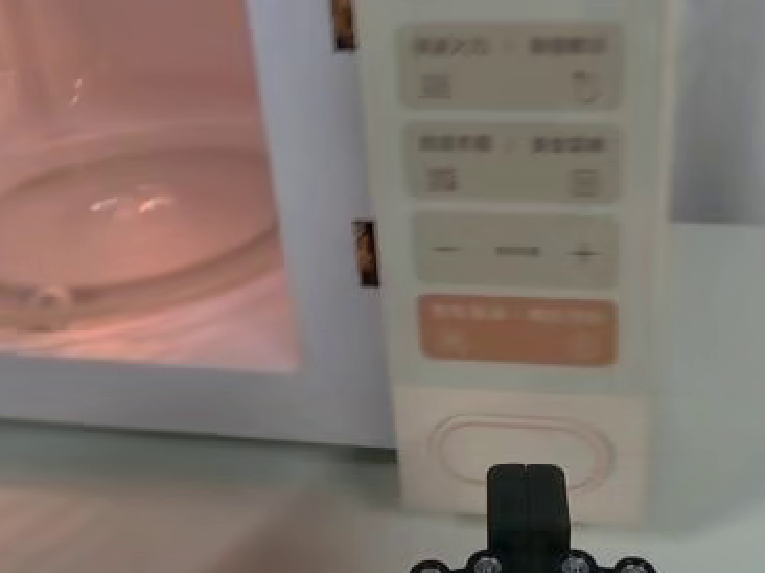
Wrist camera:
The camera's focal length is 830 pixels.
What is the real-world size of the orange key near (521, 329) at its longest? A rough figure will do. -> 58 mm
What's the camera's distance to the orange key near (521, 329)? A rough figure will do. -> 244 mm
